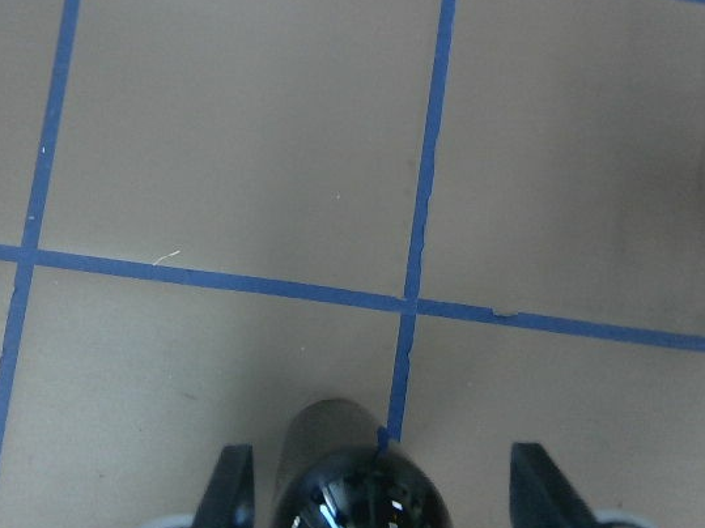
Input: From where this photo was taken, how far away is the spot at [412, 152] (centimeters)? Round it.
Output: 44 centimeters
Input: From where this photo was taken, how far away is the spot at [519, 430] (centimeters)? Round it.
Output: 42 centimeters
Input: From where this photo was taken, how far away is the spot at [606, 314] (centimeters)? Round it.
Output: 44 centimeters
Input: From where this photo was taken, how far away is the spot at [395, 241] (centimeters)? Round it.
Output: 43 centimeters
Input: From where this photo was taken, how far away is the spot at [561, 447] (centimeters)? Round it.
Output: 43 centimeters
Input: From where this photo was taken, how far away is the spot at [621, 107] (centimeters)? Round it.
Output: 46 centimeters
